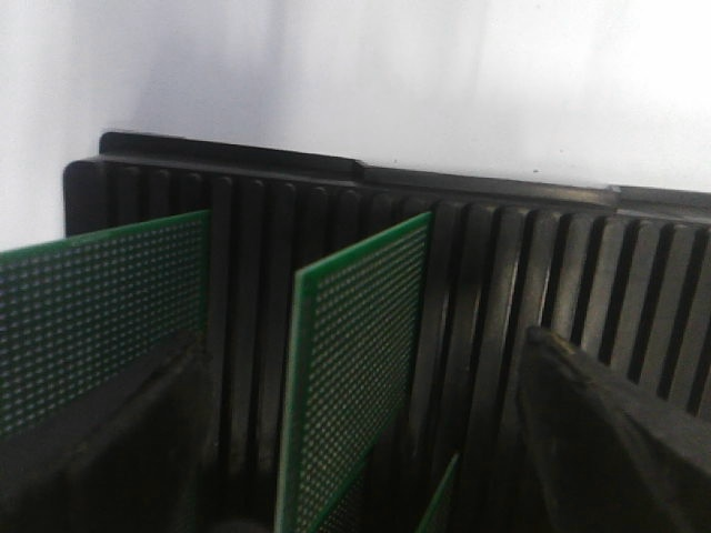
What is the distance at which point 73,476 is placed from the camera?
0.215 feet

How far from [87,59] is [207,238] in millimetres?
87

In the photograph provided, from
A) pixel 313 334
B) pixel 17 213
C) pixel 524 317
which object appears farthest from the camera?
pixel 17 213

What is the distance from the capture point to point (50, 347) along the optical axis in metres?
0.122

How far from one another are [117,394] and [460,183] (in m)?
0.124

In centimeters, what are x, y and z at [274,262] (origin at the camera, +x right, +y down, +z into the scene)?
(-2.5, 0.6, 16.4)

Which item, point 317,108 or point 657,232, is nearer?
point 657,232

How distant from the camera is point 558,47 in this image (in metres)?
0.181

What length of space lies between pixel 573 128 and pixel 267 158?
4.12 inches

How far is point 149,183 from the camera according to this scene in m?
0.163

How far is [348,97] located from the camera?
0.189 meters

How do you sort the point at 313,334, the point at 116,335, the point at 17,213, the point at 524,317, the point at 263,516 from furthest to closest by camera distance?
the point at 17,213 > the point at 263,516 > the point at 524,317 > the point at 116,335 > the point at 313,334

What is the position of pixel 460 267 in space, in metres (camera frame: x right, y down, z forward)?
(0.030, 0.007, 0.159)

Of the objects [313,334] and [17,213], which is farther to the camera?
[17,213]

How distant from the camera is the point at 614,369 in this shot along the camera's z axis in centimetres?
16.1

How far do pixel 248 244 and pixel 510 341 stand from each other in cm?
8.3

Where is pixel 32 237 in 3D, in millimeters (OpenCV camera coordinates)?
(-121, -2, 205)

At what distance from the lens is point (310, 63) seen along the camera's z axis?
0.619 feet

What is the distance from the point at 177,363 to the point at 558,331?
110 mm

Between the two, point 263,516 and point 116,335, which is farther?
point 263,516

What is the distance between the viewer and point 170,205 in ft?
0.533

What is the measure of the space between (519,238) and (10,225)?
182 mm

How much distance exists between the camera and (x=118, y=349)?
0.140 meters
